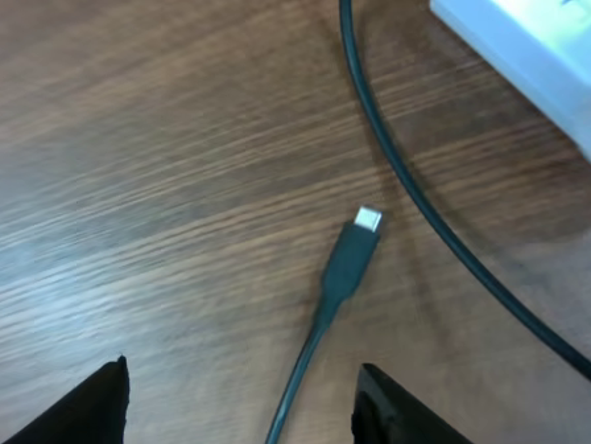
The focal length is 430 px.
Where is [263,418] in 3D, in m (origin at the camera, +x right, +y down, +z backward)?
(-0.012, 0.070, -0.152)

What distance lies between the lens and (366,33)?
160 millimetres

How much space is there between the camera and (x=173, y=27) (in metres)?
0.166

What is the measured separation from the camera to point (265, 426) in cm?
15.1

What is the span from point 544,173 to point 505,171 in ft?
0.038

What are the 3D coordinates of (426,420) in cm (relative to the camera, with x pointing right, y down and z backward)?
(2.0, 3.1, -7.0)

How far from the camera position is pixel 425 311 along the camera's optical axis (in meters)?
0.151

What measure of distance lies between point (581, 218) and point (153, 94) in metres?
0.156

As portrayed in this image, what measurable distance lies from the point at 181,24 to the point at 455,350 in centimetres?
15.7

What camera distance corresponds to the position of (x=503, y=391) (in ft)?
0.482

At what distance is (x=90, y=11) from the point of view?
169 mm

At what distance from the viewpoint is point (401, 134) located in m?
0.156

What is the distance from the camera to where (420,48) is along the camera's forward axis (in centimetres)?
15.7

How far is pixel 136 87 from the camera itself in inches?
6.49

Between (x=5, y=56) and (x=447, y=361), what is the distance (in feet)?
0.699

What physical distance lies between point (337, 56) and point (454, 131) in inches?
1.94

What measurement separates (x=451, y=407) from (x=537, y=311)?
0.042 metres

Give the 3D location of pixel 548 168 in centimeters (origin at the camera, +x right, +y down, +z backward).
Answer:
(8.2, -1.7, -15.1)
